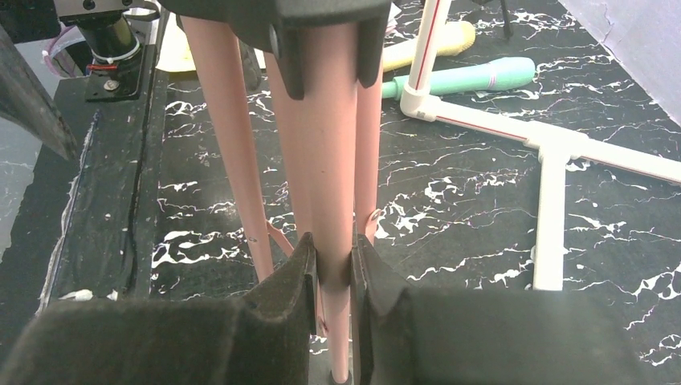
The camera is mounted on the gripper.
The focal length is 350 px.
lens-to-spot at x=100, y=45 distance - 48.7cm
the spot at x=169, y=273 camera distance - 35.3cm
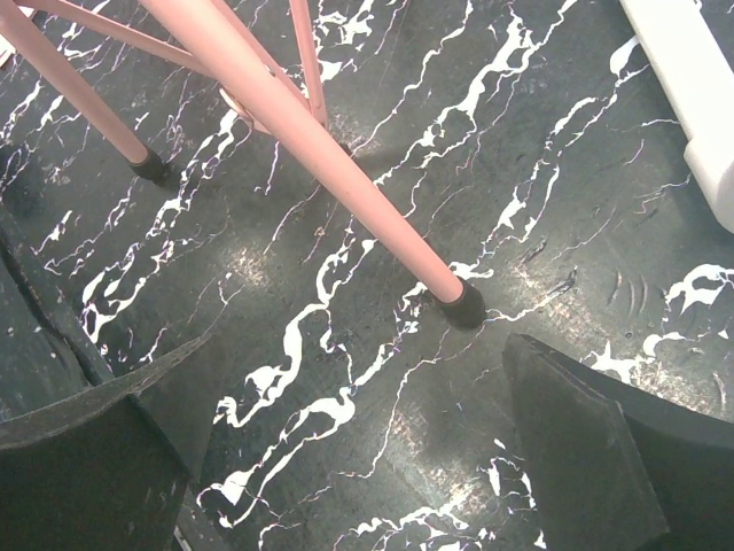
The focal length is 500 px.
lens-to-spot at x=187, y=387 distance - 11.9cm
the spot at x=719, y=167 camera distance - 20.3cm
